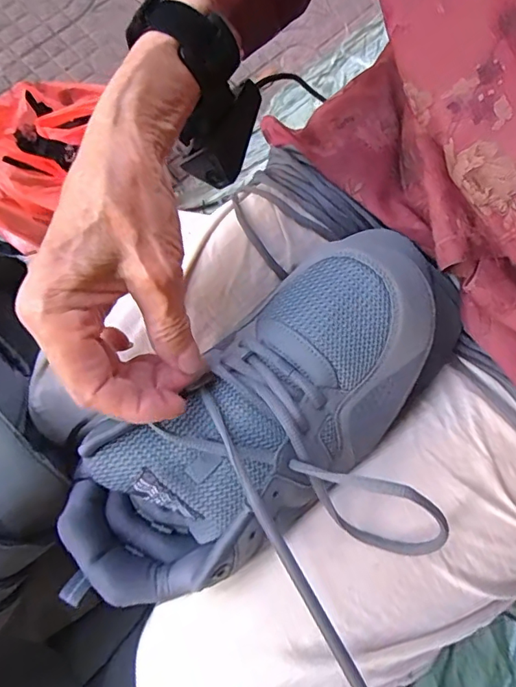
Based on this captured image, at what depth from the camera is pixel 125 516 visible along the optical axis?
317 millimetres

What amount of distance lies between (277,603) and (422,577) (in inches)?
3.04

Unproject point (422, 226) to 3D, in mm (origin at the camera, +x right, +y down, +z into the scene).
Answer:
(108, -78, 305)

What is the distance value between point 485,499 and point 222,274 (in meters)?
0.207

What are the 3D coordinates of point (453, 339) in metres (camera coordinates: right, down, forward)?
(0.135, -0.005, 0.330)

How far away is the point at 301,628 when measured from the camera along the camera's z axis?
0.271 m

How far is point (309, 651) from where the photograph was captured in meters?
0.266

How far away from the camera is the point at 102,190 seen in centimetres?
20.6

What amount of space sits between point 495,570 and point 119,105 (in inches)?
12.01

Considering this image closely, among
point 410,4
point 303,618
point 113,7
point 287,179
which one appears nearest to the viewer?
point 410,4

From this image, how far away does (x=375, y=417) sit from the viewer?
0.286 m

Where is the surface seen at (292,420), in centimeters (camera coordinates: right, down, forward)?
(1.9, 3.8, 26.5)

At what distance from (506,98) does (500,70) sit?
1.3 centimetres

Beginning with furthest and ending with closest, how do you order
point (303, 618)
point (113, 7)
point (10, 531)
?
point (113, 7) > point (10, 531) > point (303, 618)

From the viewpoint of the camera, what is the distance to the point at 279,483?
0.262 metres

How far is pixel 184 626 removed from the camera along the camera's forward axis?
29.0 centimetres

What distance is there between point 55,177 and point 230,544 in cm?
55.6

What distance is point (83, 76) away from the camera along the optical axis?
84.9 cm

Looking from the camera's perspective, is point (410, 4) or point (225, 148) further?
point (225, 148)

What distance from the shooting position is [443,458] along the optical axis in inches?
11.39

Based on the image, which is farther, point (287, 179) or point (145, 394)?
point (287, 179)

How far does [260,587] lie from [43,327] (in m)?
0.176

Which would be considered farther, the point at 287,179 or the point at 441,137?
the point at 287,179
